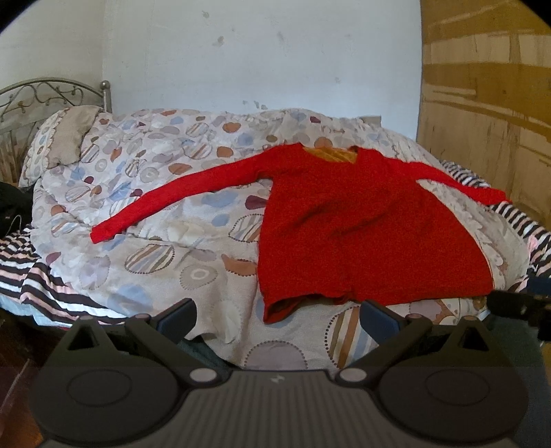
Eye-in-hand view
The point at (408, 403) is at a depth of 44 mm.
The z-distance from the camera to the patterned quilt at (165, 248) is 357 mm.
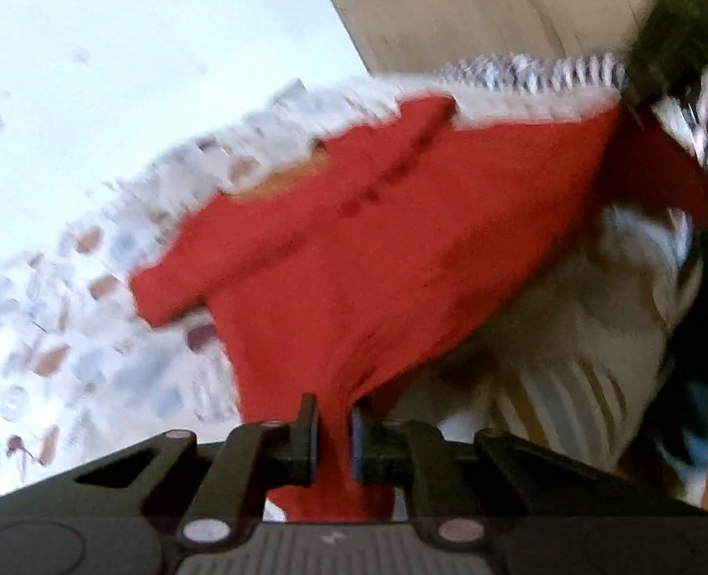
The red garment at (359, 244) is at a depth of 347 mm.
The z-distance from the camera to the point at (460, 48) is 1156 mm.
